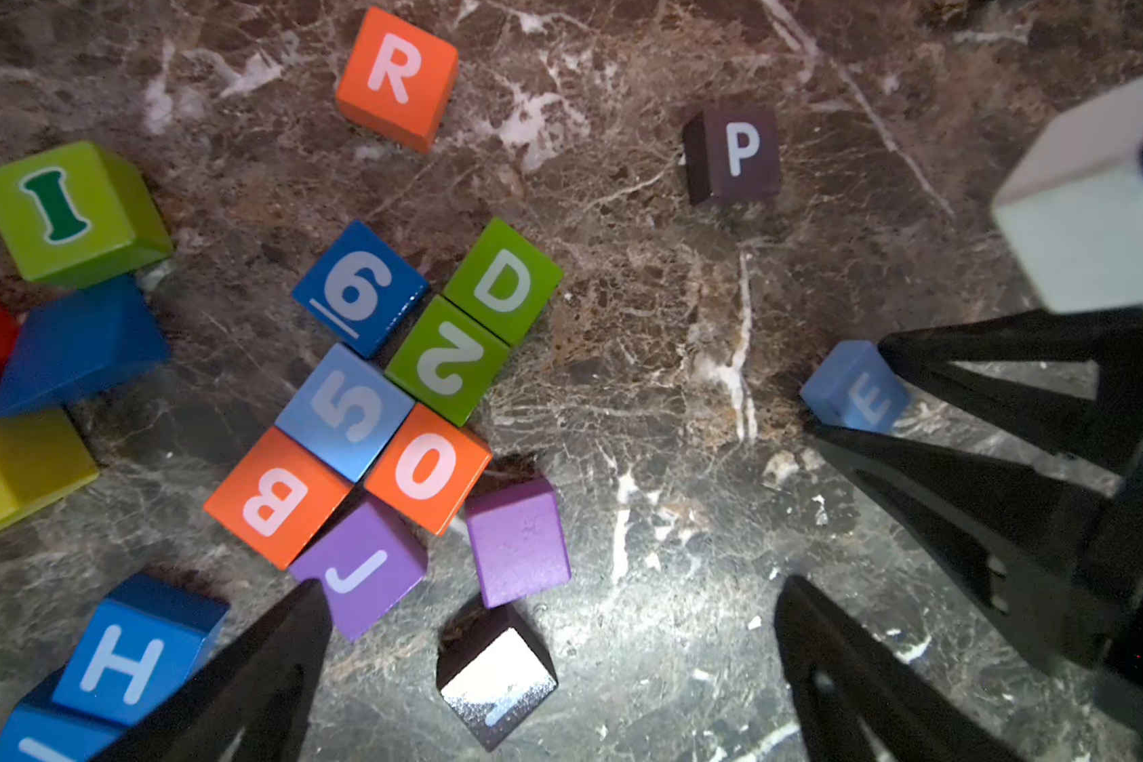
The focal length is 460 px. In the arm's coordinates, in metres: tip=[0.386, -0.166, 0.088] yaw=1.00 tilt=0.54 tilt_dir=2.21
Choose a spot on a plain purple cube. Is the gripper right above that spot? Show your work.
Plain purple cube: at (514, 523)
Where the gripper would land: (514, 514)
Gap right in the image ≈ -0.001 m
Gap up in the image ≈ -0.003 m
Image right, in the arm's axes = (cos(yaw), sin(yaw)) = (cos(1.00), sin(1.00)) = (0.540, 0.841)
Image up, in the arm's axes = (-sin(yaw), cos(yaw)) = (-0.841, 0.540)
Move = gap right * image right + gap up * image up = -0.001 * (0.540, 0.841) + (-0.003) * (-0.841, 0.540) = (0.002, -0.002) m
Target = tip + move = (0.386, -0.166) + (0.002, -0.002) = (0.388, -0.168) m
Distance to move = sqrt(0.002^2 + (-0.002)^2) = 0.003 m
Lined up (within 0.02 m)? 0.003 < 0.02, so yes
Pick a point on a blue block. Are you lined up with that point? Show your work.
Blue block: at (360, 289)
Where the gripper would land: (514, 514)
Gap right in the image ≈ -0.047 m
Gap up in the image ≈ 0.068 m
Image right, in the arm's axes = (cos(yaw), sin(yaw)) = (cos(1.00), sin(1.00)) = (0.540, 0.841)
Image up, in the arm's axes = (-sin(yaw), cos(yaw)) = (-0.841, 0.540)
Move = gap right * image right + gap up * image up = -0.047 * (0.540, 0.841) + 0.068 * (-0.841, 0.540) = (-0.083, -0.003) m
Target = tip + move = (0.386, -0.166) + (-0.083, -0.003) = (0.303, -0.169) m
Distance to move = sqrt((-0.083)^2 + (-0.003)^2) = 0.083 m
Lined up (within 0.02 m)? 0.083 >= 0.02, so no
